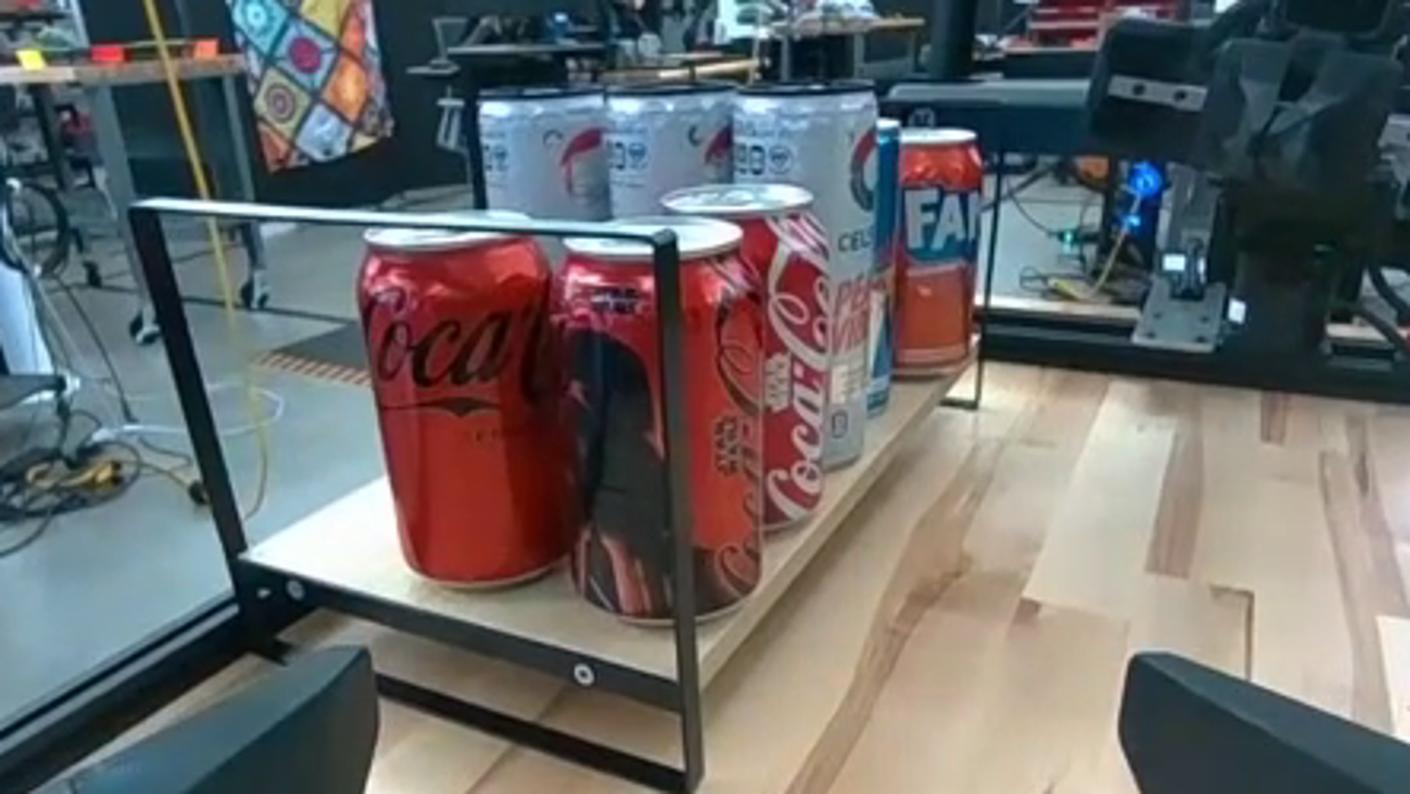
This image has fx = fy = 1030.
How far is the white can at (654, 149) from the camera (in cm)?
42.9
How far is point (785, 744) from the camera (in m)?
0.355
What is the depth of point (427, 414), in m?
0.331
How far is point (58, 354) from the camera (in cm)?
326.7
